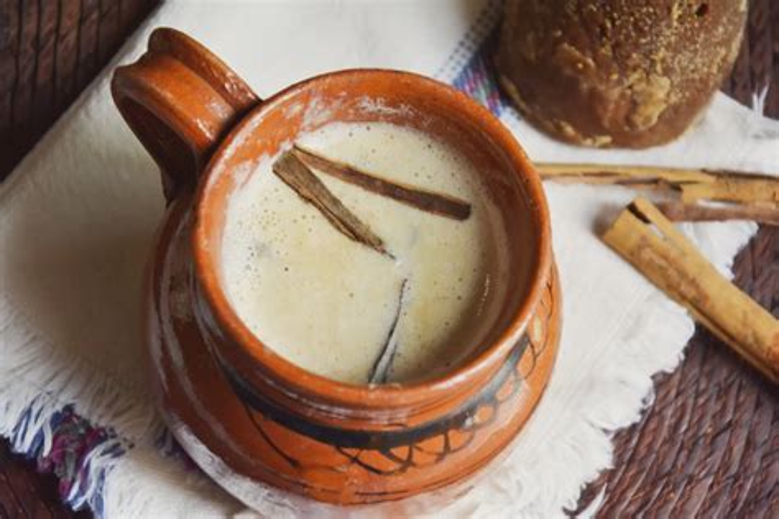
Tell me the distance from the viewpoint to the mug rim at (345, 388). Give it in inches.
17.7 in.
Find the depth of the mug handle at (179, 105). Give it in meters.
0.473 m.
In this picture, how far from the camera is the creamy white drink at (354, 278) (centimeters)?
48.5 cm.
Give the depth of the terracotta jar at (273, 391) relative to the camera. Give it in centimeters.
46.3 cm.
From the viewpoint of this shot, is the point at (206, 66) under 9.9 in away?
No.
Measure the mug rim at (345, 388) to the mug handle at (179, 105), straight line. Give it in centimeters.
8.4 cm.
